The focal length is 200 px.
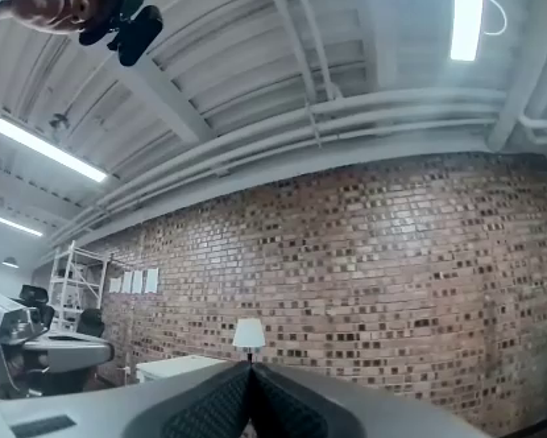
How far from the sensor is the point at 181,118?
1502mm

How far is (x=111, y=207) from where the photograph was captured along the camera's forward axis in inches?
90.12

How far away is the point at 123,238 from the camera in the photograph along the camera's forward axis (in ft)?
8.075

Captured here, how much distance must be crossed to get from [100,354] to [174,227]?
7.163ft

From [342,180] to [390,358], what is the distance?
137.9 cm

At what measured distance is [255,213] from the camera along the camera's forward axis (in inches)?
71.21

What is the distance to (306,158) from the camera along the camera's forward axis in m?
1.874

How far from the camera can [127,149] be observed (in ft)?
6.502

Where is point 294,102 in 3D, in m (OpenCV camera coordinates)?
(0.206, -1.081, 1.769)

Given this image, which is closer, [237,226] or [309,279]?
[309,279]

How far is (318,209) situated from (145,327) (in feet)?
6.995

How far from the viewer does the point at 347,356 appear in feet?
3.502

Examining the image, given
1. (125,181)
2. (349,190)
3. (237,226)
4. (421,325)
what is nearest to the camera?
(421,325)

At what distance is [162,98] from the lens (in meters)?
1.321

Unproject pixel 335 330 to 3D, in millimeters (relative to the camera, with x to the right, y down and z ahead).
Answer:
(435, 729, 1172)

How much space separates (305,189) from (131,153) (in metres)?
2.067

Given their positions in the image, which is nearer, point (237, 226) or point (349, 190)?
point (349, 190)

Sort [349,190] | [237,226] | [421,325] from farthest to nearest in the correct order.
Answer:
1. [237,226]
2. [349,190]
3. [421,325]

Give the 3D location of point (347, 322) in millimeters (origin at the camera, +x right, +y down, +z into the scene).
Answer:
(511, 671, 1174)

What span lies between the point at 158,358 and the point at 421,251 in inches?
97.31

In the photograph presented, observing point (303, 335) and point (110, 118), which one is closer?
point (303, 335)

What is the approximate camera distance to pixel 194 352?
4.517ft

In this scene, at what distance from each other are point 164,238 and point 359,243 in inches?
80.04
